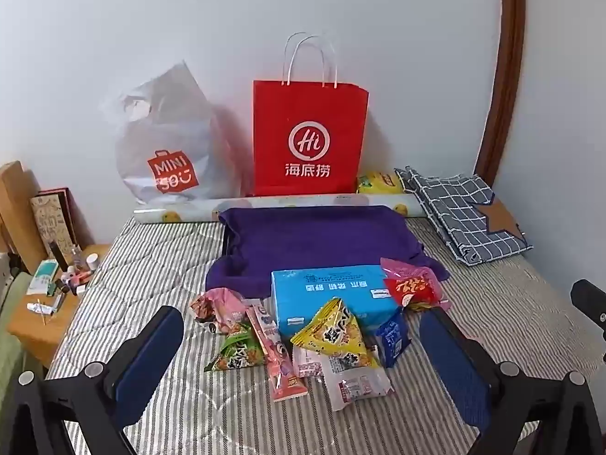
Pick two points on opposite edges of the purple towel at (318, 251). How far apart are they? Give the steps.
Real size ~ 33.7 cm
Edges: (224, 253), (422, 249)
Apparent size = sqrt((422 - 224)**2 + (253 - 249)**2) = 198 px
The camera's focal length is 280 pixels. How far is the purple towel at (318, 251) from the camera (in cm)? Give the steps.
Depth = focal length * real size / apparent size = 280 * 33.7 / 198 = 47.7 cm
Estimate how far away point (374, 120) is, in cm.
65.7
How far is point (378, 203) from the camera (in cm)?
59.8
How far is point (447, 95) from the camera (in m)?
0.629
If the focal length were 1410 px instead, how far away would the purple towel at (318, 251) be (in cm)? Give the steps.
Depth = focal length * real size / apparent size = 1410 * 33.7 / 198 = 240.0 cm
